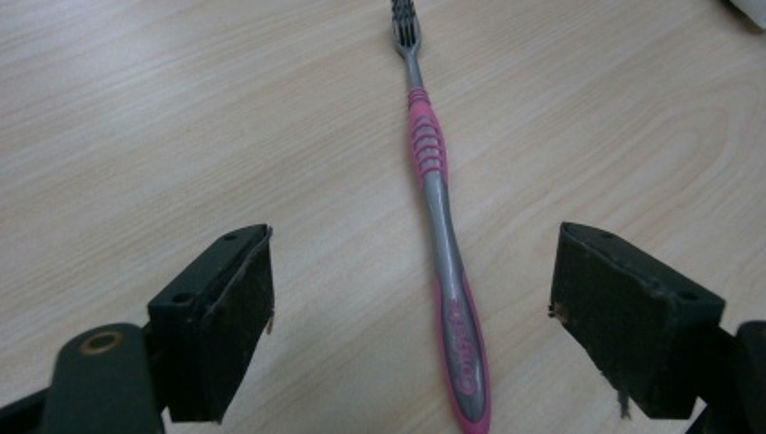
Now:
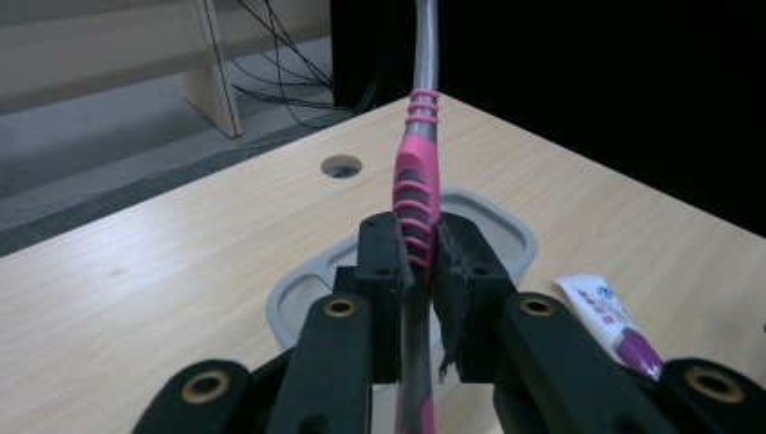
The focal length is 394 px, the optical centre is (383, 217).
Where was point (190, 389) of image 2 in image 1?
on the gripper
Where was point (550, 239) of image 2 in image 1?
out of view
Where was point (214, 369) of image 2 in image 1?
on the gripper
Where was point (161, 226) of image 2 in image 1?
out of view
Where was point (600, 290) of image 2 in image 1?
out of view
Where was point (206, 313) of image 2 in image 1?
out of view
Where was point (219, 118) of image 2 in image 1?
out of view
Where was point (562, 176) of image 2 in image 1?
out of view
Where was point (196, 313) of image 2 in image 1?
out of view
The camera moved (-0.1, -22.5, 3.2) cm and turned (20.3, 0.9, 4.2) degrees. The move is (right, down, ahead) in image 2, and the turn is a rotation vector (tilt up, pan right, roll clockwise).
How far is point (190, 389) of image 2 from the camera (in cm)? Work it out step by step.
Same point in image 1: it moves with the camera, so can't triangulate
Depth ≈ 5.7 cm
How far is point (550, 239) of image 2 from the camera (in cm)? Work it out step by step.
Same point in image 1: out of view, so can't triangulate
Depth ≈ 39.9 cm
